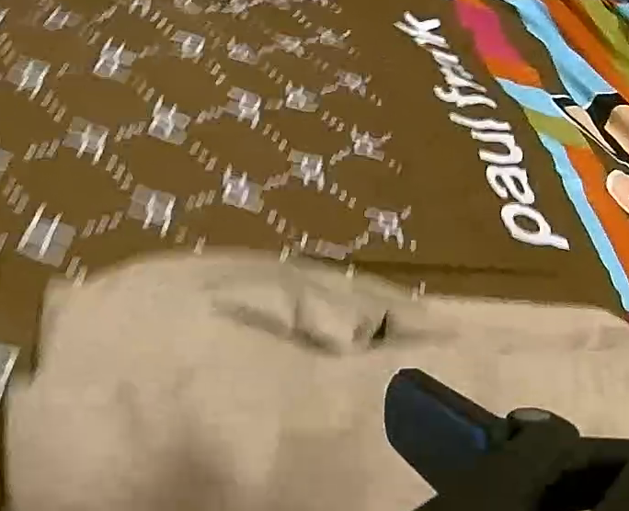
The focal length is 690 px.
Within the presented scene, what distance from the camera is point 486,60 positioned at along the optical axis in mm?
844

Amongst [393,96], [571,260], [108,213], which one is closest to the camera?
[108,213]

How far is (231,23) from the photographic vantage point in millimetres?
621

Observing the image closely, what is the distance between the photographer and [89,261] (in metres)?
0.352

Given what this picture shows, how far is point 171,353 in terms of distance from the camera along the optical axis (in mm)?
317

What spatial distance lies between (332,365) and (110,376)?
11.8 centimetres

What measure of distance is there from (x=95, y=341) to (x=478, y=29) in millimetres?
773

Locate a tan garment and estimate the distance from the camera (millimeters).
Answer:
(252,400), 321 millimeters

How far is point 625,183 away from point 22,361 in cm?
67.8

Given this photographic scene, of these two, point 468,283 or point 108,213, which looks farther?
point 468,283

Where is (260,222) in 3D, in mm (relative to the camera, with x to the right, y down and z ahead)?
(-34, -21, 437)

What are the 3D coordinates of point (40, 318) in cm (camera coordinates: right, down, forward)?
(-12.8, 3.1, 30.3)

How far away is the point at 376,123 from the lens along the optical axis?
1.946ft

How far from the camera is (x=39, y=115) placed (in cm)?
42.1

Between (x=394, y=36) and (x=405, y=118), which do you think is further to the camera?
(x=394, y=36)

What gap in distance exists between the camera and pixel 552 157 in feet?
2.276

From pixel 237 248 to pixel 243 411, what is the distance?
12.6cm

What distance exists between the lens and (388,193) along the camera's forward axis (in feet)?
1.714
